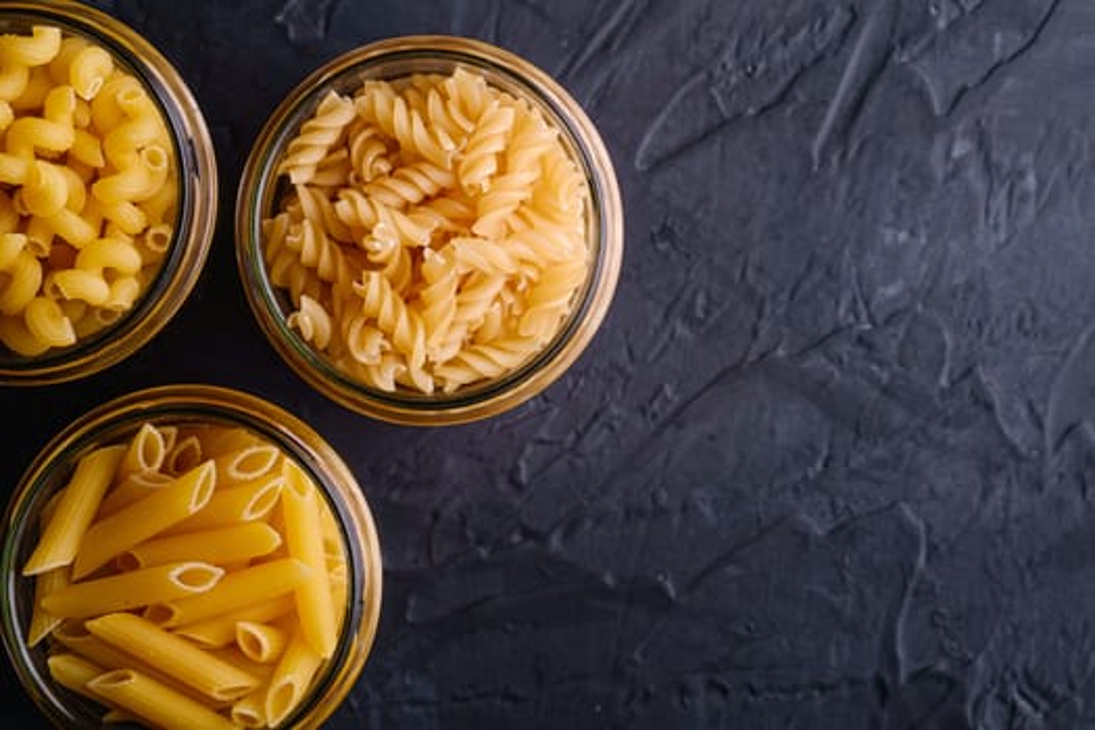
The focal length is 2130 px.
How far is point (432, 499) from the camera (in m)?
0.586
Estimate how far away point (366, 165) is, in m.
0.539
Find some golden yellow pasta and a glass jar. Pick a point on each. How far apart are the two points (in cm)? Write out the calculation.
Golden yellow pasta: pixel (311, 557), depth ≈ 53.0 cm
Glass jar: pixel (395, 74), depth ≈ 56.3 cm
Difference across the image ≈ 12.6 cm
Depth difference = 56.3 - 53.0 = 3.3 cm
Total distance = √(difference across the image² + depth difference²) = √(12.6² + 3.3²) = 13.0 cm
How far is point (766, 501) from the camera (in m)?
0.597
